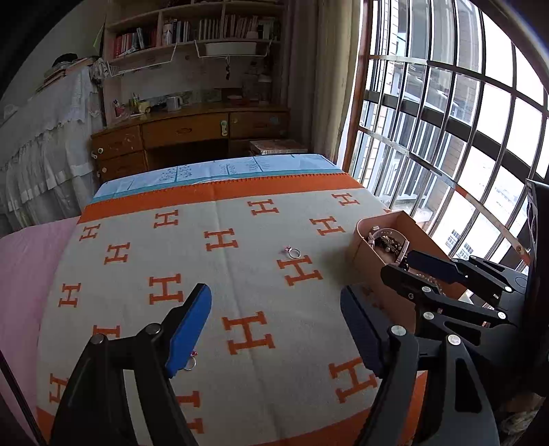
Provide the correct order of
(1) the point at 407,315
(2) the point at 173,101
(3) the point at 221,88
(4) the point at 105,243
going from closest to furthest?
(1) the point at 407,315 < (4) the point at 105,243 < (2) the point at 173,101 < (3) the point at 221,88

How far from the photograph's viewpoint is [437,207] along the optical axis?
1.865 ft

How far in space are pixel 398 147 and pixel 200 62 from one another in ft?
4.683

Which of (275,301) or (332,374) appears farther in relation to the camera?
(275,301)

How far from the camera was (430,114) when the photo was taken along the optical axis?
503 millimetres

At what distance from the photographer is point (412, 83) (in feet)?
1.719

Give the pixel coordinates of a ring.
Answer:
(294, 252)

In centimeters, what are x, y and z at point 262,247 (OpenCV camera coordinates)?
(-1.5, 2.1, 29.8)

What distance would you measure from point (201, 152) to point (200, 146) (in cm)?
4.9

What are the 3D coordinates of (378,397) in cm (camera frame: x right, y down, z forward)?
(3.2, 5.0, 4.3)

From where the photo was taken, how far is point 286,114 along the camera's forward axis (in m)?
1.073

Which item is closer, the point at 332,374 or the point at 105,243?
the point at 332,374

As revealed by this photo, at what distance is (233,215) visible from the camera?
351mm

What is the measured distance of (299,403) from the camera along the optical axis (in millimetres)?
145

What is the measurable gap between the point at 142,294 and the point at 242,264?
138 mm

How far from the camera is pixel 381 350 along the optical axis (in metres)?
0.064

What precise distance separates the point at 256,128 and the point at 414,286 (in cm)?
115.3

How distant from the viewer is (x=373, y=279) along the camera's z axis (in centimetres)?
24.2
